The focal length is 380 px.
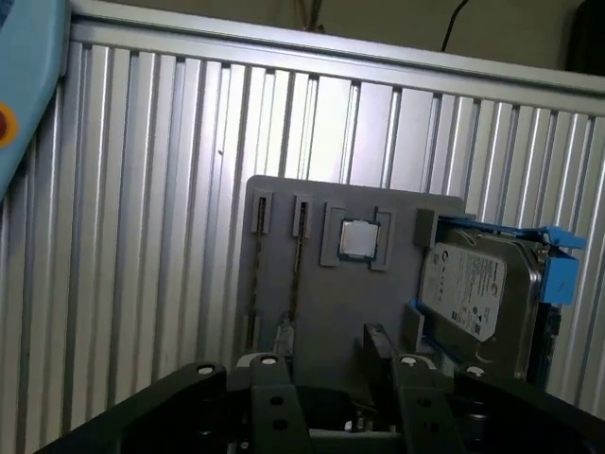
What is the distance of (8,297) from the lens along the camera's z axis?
339 millimetres

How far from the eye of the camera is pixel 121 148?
33.3 cm

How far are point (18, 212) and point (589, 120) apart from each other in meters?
0.546

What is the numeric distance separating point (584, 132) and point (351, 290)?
0.277m

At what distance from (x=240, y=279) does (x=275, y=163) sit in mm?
112

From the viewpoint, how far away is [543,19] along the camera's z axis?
1.024 meters

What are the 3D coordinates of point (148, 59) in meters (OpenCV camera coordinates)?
(-0.136, -0.152, 0.326)

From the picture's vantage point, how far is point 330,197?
1.120 ft

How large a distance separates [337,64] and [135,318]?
0.983ft

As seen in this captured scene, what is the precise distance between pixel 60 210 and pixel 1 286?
0.089m

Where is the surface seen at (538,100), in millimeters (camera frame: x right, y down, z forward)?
(226, -126, 356)

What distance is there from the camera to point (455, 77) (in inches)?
13.70

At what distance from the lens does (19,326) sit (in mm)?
343

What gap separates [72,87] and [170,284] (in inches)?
7.64

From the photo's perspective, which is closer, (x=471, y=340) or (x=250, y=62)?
(x=471, y=340)

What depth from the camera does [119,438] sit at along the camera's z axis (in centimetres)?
7.6

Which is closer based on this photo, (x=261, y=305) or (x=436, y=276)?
(x=436, y=276)

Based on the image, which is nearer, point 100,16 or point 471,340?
point 471,340

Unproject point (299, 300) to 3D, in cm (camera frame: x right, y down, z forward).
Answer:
(-0.4, 6.4, 34.9)

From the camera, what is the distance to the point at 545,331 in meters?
0.213

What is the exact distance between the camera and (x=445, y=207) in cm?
35.2
